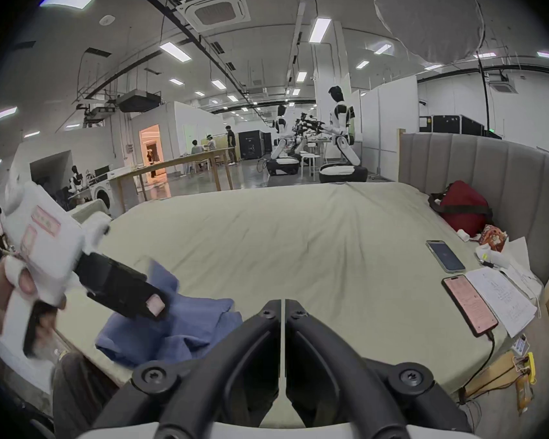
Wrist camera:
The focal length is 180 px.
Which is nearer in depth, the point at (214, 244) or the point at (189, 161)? The point at (214, 244).
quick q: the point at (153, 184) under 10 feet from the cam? No.
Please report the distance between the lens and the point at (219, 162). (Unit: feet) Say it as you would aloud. Twenty-four feet.
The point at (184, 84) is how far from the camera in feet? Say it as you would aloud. Twenty feet.
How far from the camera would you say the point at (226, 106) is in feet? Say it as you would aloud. Twenty-three feet.
